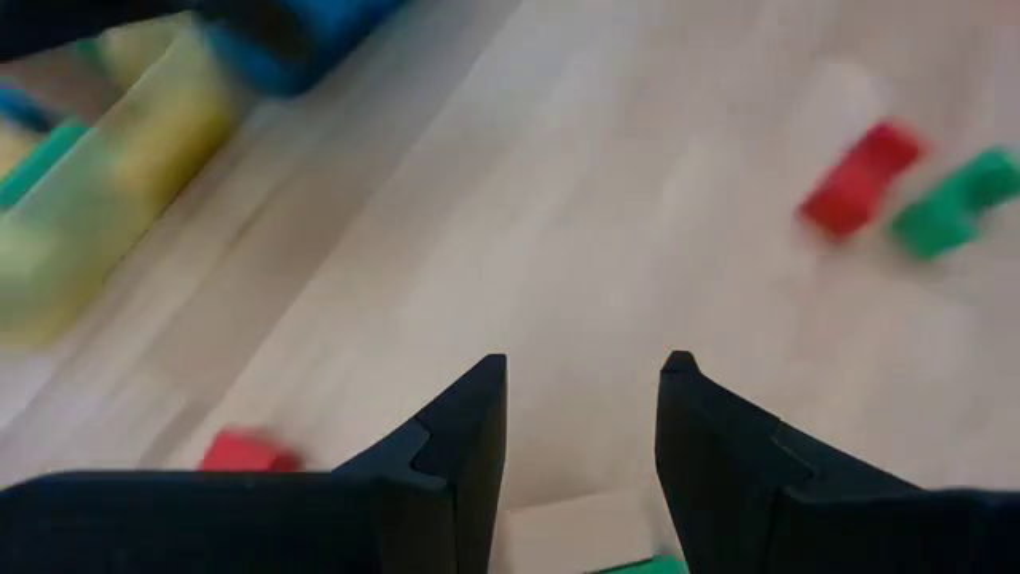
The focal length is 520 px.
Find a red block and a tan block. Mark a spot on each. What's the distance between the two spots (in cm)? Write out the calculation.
Red block: at (239, 452), depth ~ 21.8 cm
Tan block: at (569, 526), depth ~ 21.3 cm
Offset across the image ~ 14.3 cm
Depth offset = 21.8 - 21.3 = 0.5 cm
Total distance = sqrt(offset across the image**2 + depth offset**2) = sqrt(14.3**2 + 0.5**2) = 14.3 cm
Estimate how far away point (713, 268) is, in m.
0.284
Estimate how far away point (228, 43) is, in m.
0.261
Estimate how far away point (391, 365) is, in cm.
26.1
